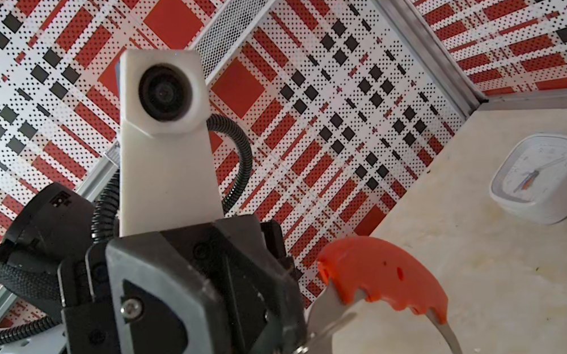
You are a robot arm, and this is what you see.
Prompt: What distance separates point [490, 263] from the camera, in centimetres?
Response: ~45 centimetres

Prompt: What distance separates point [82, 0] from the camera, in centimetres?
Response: ~63 centimetres

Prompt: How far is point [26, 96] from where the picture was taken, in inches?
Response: ~25 inches

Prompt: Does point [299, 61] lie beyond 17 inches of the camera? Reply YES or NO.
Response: YES

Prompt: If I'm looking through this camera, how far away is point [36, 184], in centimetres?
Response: ~64 centimetres

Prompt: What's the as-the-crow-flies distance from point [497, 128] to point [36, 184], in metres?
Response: ~0.76 metres

